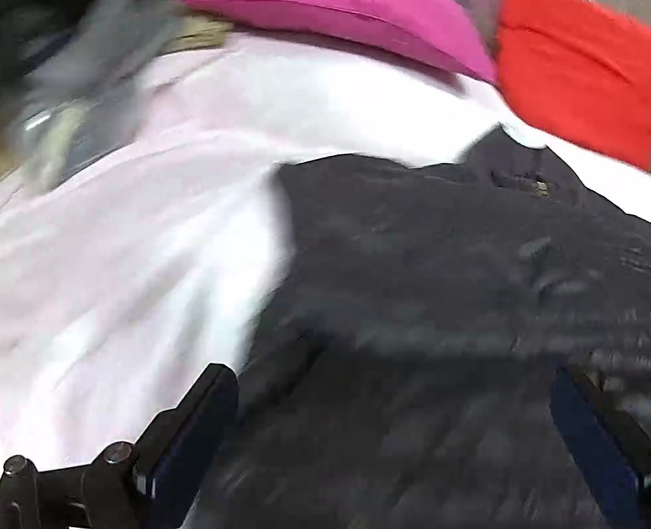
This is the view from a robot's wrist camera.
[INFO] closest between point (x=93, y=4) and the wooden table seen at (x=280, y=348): Not in this picture.
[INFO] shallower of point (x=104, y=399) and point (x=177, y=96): Point (x=104, y=399).
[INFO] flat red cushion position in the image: (x=580, y=63)
